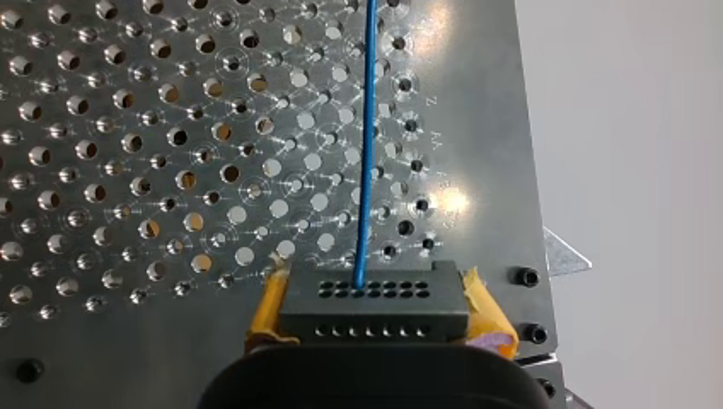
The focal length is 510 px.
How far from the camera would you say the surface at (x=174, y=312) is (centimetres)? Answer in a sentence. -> It's about 24.3 centimetres away.
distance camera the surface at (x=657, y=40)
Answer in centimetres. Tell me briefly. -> 28.6 centimetres, roughly.
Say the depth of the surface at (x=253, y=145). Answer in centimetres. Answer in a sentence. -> The depth is 24.3 centimetres.
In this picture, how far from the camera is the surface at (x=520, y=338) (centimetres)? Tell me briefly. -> Approximately 26.9 centimetres.
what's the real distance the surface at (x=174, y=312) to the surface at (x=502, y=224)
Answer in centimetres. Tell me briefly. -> About 16.7 centimetres, straight-line.
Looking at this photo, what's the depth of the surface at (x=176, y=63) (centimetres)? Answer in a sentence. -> The depth is 23.6 centimetres.
